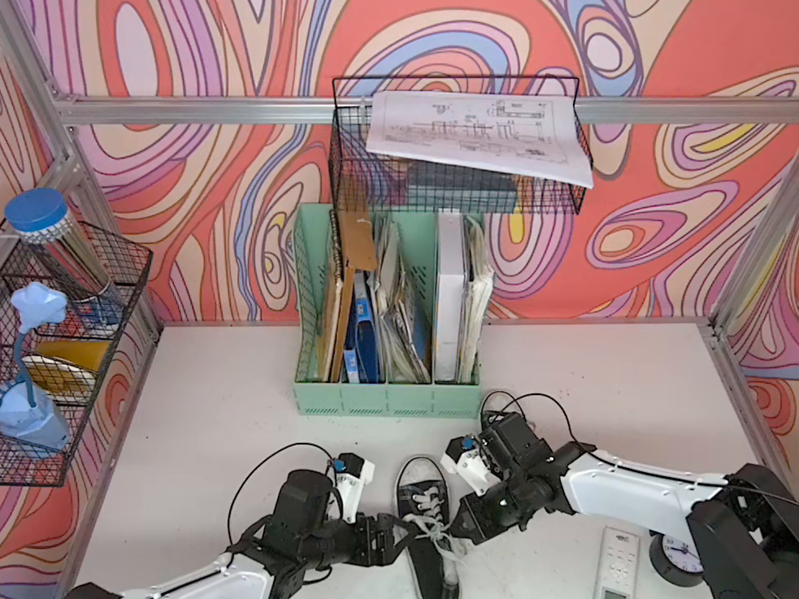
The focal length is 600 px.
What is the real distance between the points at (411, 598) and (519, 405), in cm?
38.3
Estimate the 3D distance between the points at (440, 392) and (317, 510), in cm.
37.7
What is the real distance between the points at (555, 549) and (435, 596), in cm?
21.0
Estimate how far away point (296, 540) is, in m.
0.69
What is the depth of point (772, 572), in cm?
48.5
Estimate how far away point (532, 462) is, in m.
0.75
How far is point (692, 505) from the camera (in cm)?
52.4
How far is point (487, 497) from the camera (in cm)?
82.0
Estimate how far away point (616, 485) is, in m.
0.61
